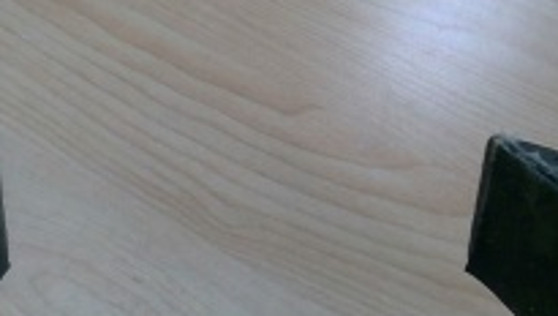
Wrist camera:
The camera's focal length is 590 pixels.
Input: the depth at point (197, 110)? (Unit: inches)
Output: Point (197, 110) appears at a camera distance of 10.9 in.
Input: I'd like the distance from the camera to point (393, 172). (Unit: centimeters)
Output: Along the camera's viewing axis, point (393, 172) is 28.0 cm out.
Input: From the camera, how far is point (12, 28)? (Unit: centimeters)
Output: The depth of point (12, 28) is 28.2 cm.
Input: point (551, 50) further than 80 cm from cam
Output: nope
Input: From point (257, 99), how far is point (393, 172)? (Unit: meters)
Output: A straight line from point (257, 99) to point (393, 172) would be 0.072 m long.
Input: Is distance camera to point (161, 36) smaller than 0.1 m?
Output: nope
